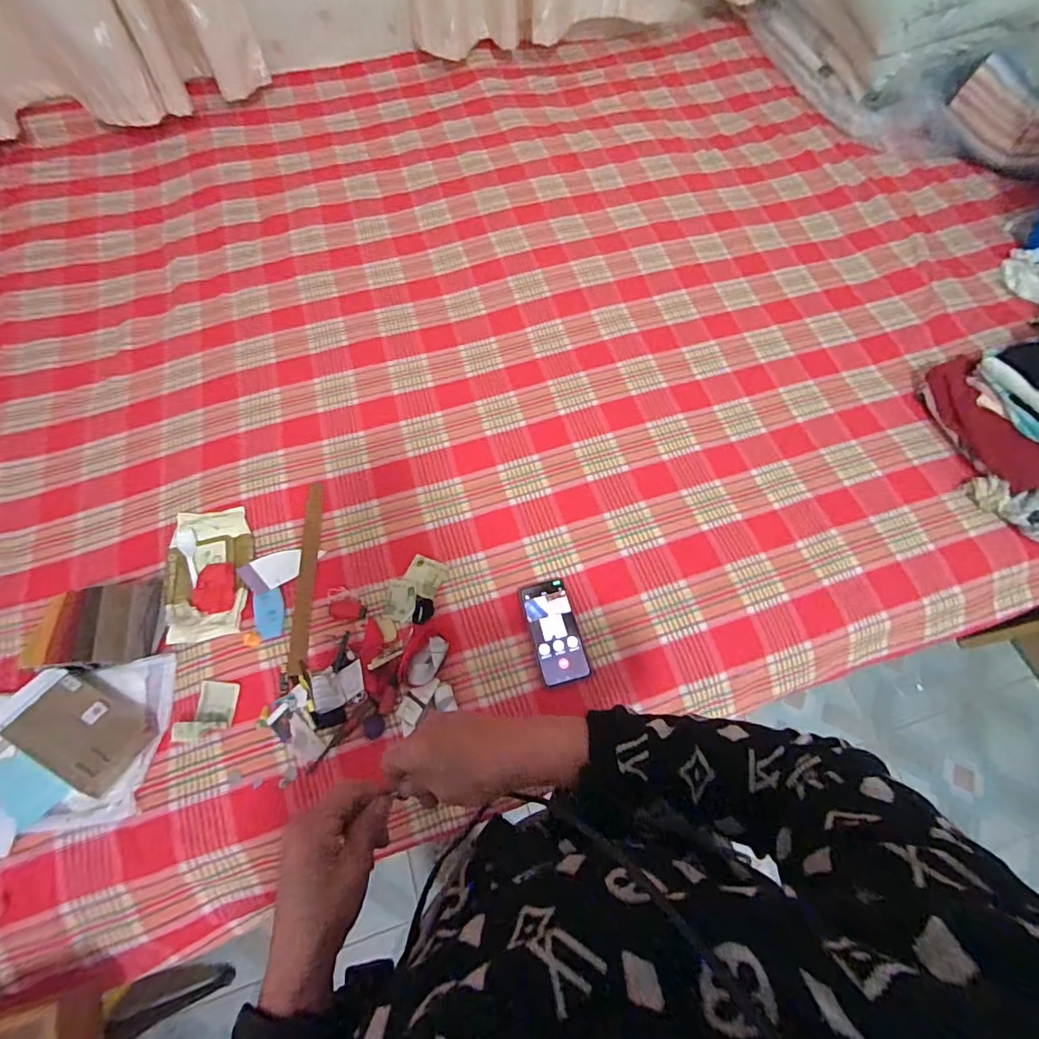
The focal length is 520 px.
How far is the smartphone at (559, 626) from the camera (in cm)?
81.1
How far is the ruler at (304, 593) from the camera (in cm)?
85.0
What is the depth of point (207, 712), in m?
0.73
